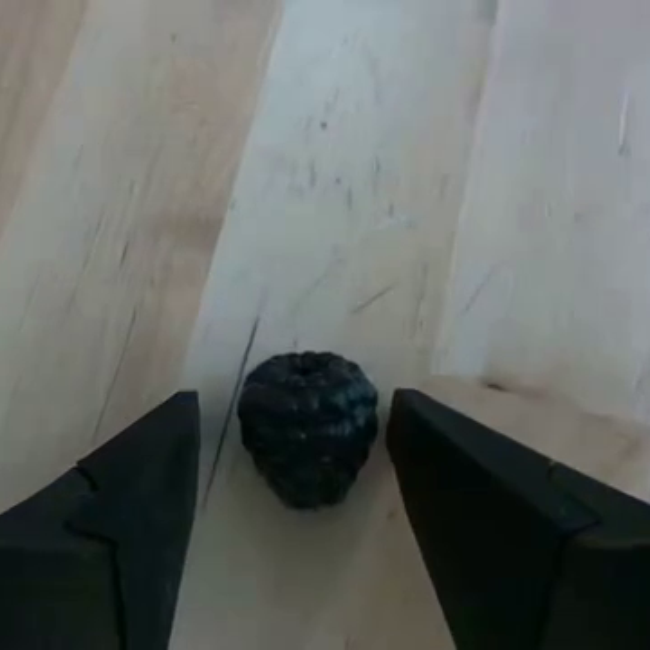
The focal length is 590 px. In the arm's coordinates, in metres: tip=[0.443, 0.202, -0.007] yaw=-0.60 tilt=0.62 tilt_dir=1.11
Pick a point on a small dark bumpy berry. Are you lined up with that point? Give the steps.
Small dark bumpy berry: pixel (306, 408)
Where the gripper would land if lowered straight down: (308, 422)
Offset right in the picture ≈ 0.000 m
Offset up in the picture ≈ 0.000 m
Picture right, in the arm's axes = (cos(yaw), sin(yaw)) = (cos(-0.60), sin(-0.60)) = (0.825, -0.565)
Picture up, in the arm's axes = (-sin(yaw), cos(yaw)) = (0.565, 0.825)
Move = offset right * picture right + offset up * picture up = 0.000 * (0.825, -0.565) + 0.000 * (0.565, 0.825) = (0.000, 0.000) m
New position = tip + move = (0.443, 0.202) + (0.000, 0.000) = (0.443, 0.202) m
Distance to move = sqrt(0.000^2 + 0.000^2) = 0.000 m
Lined up (within 0.02 m)? 0.000 < 0.02, so yes
